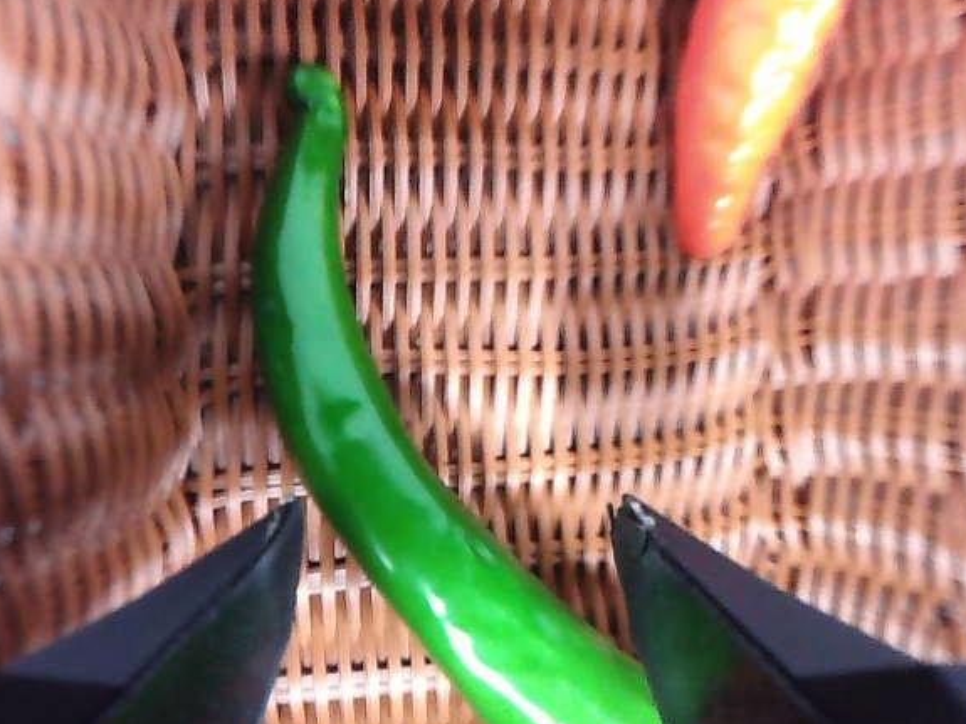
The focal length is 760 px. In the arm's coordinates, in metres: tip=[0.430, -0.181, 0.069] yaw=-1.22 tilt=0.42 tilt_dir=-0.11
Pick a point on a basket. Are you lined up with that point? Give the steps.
Basket: at (921, 400)
Spot straight below the gripper: (451, 535)
Gap right in the image ≈ 0.100 m
Gap up in the image ≈ 0.023 m
Image right, in the arm's axes = (cos(yaw), sin(yaw)) = (cos(-1.22), sin(-1.22)) = (0.344, -0.939)
Image up, in the arm's axes = (-sin(yaw), cos(yaw)) = (0.939, 0.344)
Move = gap right × image right + gap up × image up = 0.100 × (0.344, -0.939) + 0.023 × (0.939, 0.344) = (0.056, -0.086) m
New position = tip + move = (0.430, -0.181) + (0.056, -0.086) = (0.486, -0.267) m
Length of the move = √(0.056² + (-0.086)²) = 0.103 m
Lined up (within 0.02 m)? 0.103 ≥ 0.02, so no
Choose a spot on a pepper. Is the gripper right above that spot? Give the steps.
Pepper: at (375, 484)
Spot straight below the gripper: (451, 535)
Gap right in the image ≈ -0.014 m
Gap up in the image ≈ 0.009 m
Image right, in the arm's axes = (cos(yaw), sin(yaw)) = (cos(-1.22), sin(-1.22)) = (0.344, -0.939)
Image up, in the arm's axes = (-sin(yaw), cos(yaw)) = (0.939, 0.344)
Move = gap right × image right + gap up × image up = -0.014 × (0.344, -0.939) + 0.009 × (0.939, 0.344) = (0.004, 0.016) m
New position = tip + move = (0.430, -0.181) + (0.004, 0.016) = (0.434, -0.165) m
Length of the move = √(0.004² + 0.016²) = 0.016 m
Lined up (within 0.02 m)? 0.016 < 0.02, so yes
